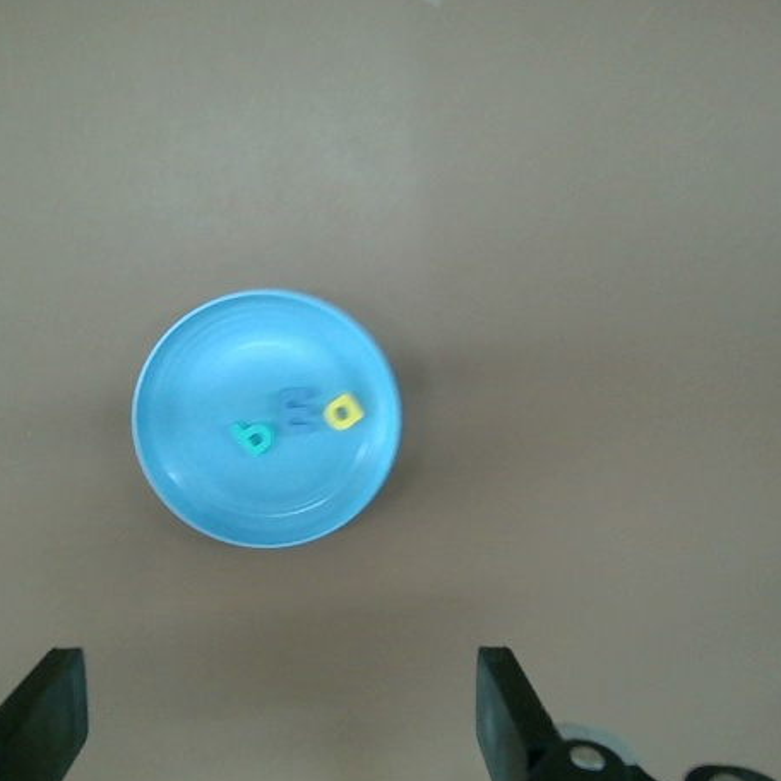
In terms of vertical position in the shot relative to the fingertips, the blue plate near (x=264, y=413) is further up.
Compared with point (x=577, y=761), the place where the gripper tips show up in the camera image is higher.
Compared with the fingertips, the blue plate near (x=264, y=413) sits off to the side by 1.5 in to the left.
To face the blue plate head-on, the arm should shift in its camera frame up.
